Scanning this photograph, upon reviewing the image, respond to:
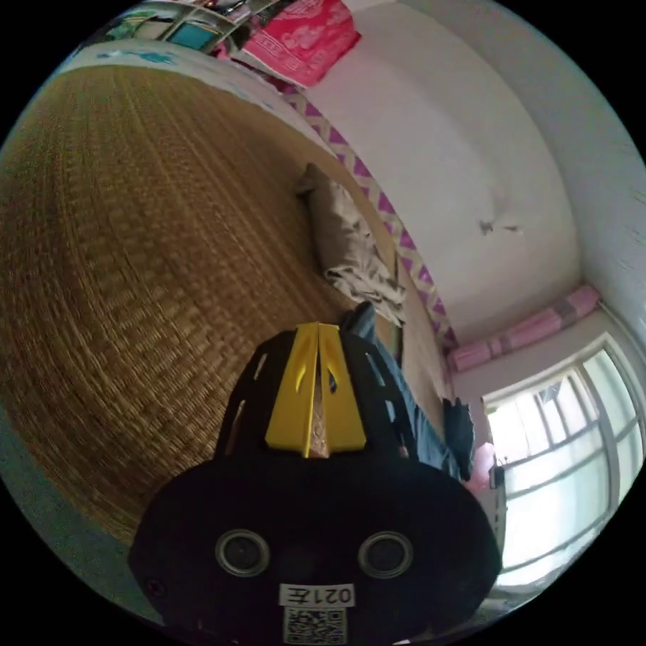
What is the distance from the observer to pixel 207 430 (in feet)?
0.41

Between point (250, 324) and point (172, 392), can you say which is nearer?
point (172, 392)

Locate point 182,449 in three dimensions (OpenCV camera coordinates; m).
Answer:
(-0.098, 0.088, 0.104)

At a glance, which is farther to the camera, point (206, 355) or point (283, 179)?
point (283, 179)

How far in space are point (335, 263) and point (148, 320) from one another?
25.4 centimetres

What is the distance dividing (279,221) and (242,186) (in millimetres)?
83

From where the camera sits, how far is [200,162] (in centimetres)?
20.5

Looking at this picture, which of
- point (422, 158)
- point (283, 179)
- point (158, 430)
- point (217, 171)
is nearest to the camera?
point (158, 430)

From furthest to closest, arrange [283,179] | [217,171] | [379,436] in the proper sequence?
1. [283,179]
2. [217,171]
3. [379,436]

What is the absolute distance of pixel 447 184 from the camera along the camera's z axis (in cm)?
139.4

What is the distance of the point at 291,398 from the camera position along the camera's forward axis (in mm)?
76

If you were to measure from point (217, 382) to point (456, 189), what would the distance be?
7.311 feet

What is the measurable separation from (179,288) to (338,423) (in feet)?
0.54

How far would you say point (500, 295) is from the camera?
1753 mm

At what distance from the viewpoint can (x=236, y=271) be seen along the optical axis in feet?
0.66

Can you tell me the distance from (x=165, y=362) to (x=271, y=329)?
4.49 inches

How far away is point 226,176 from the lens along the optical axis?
0.24 metres

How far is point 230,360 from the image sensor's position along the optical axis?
0.16m

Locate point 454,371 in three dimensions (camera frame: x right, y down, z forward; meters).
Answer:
(1.503, 0.552, 1.988)

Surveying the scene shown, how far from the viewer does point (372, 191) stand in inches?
64.74

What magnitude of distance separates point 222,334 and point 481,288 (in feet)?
8.10

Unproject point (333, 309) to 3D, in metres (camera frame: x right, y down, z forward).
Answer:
(0.017, -0.022, 0.330)

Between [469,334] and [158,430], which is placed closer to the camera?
[158,430]
